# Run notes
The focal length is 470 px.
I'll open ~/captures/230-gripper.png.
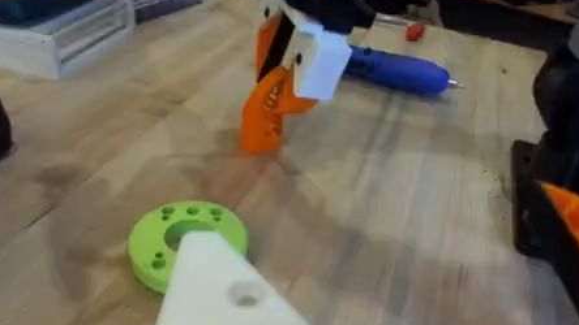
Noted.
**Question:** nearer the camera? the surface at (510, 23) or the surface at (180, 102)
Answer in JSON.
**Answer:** {"answer": "surface at (180, 102)"}

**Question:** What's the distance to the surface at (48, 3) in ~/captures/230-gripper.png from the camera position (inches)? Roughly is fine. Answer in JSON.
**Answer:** {"answer_in": 23}

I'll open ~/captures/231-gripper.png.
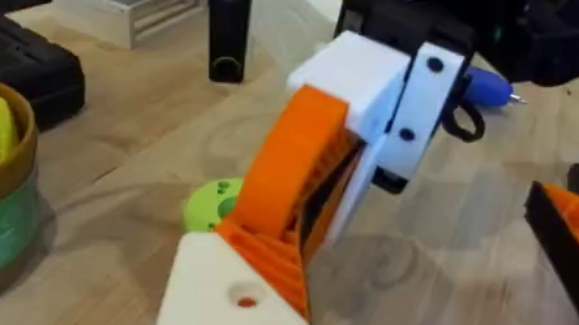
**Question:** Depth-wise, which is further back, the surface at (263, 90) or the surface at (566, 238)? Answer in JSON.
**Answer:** {"answer": "surface at (263, 90)"}

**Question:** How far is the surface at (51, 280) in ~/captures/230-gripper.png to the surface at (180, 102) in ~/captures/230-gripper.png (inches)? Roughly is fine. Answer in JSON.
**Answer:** {"answer_in": 11}

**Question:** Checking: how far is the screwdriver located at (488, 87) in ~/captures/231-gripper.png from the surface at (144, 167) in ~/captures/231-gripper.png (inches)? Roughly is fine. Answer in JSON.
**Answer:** {"answer_in": 18}

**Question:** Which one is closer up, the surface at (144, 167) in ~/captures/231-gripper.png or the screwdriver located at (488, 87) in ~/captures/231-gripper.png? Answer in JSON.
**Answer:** {"answer": "surface at (144, 167) in ~/captures/231-gripper.png"}

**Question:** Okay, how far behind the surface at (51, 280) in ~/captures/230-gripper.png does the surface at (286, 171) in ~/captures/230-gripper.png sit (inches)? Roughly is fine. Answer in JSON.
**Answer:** {"answer_in": 5}

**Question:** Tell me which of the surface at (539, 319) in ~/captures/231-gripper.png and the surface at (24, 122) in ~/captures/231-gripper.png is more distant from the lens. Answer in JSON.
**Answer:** {"answer": "surface at (539, 319) in ~/captures/231-gripper.png"}

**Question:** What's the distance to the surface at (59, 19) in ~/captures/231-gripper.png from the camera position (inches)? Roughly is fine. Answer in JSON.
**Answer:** {"answer_in": 24}

